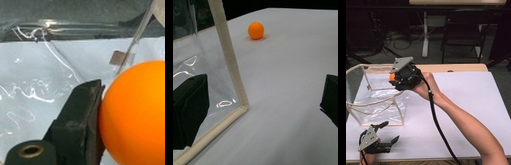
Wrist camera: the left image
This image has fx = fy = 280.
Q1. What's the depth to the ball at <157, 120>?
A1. Approx. 0.082 m

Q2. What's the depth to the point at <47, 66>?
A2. Approx. 0.424 m

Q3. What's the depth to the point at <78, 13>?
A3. Approx. 0.373 m

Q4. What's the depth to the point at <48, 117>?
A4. Approx. 0.382 m

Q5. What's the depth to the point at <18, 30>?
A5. Approx. 0.372 m

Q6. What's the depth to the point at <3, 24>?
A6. Approx. 0.350 m

